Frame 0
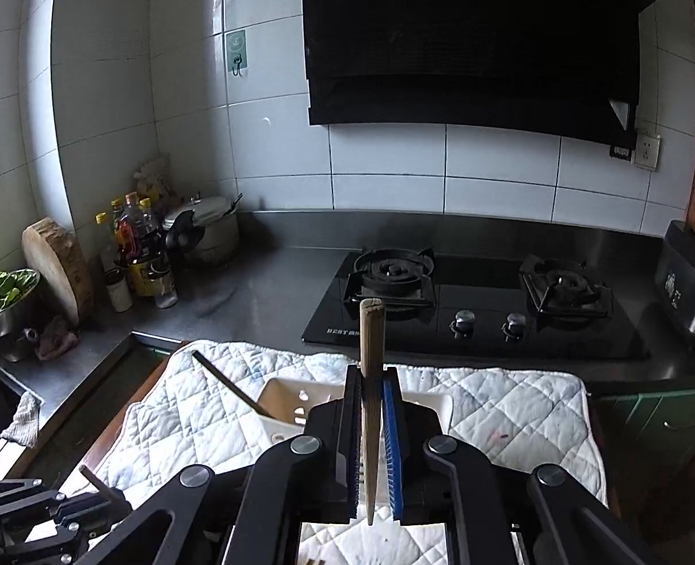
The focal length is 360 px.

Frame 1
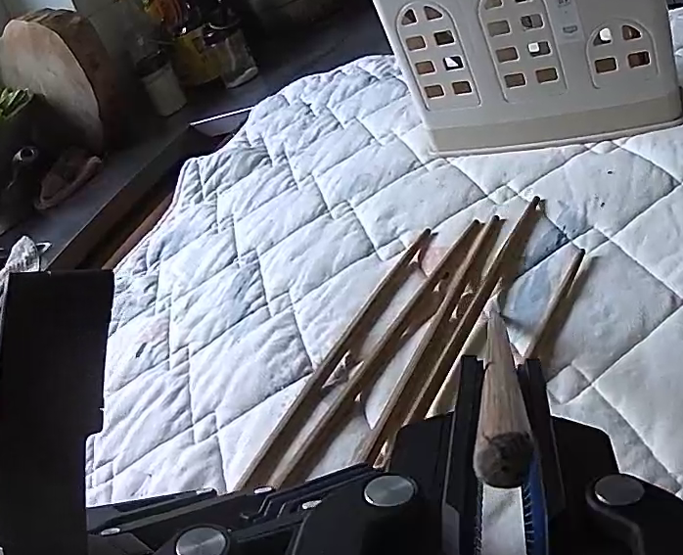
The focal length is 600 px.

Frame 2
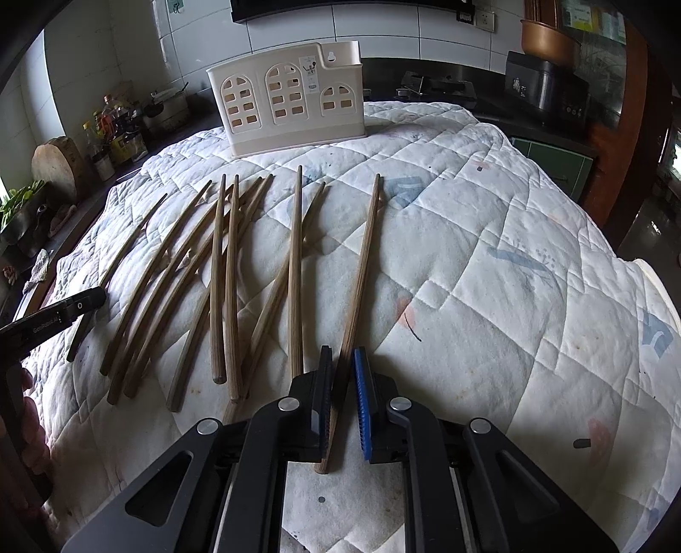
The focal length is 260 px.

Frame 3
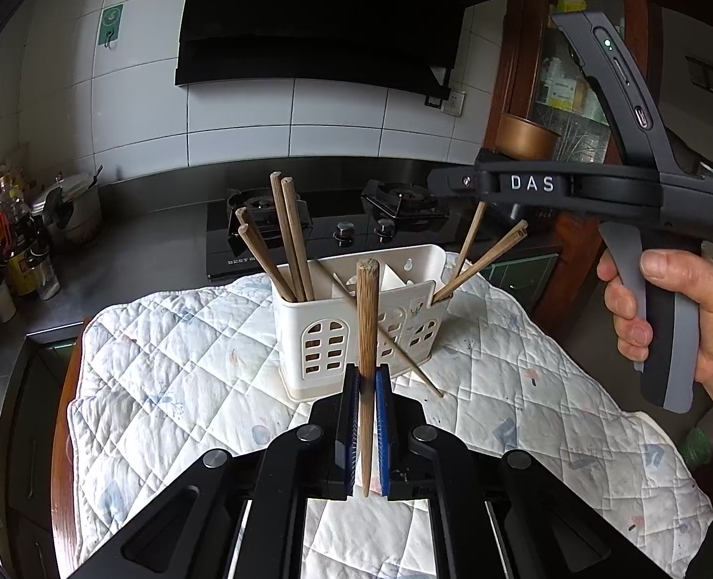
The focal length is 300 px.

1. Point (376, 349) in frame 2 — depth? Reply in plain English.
Approximately 13.2 centimeters.
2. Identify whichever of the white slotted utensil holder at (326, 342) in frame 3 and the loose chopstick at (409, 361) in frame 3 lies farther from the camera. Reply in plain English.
That would be the loose chopstick.
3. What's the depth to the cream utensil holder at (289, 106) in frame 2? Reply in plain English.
It's 26.6 centimeters away.
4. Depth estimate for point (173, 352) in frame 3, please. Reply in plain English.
Somewhere near 35.1 centimeters.
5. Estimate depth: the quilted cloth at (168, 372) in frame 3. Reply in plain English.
I'd estimate 32.4 centimeters.
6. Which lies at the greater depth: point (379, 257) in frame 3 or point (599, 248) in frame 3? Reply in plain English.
The more distant is point (599, 248) in frame 3.
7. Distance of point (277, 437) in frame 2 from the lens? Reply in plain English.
Somewhere near 6.2 centimeters.
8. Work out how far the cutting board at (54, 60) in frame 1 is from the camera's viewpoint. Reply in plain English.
I'd estimate 89.5 centimeters.
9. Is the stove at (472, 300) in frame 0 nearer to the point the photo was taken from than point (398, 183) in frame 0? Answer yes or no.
Yes
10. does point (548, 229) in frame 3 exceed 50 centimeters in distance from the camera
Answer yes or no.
Yes
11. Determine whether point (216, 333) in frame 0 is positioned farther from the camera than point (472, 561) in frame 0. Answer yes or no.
Yes
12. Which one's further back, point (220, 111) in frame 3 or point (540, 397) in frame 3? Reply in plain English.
Looks like point (220, 111) in frame 3.
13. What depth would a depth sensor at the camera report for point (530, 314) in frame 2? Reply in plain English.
Depth: 13.1 centimeters.
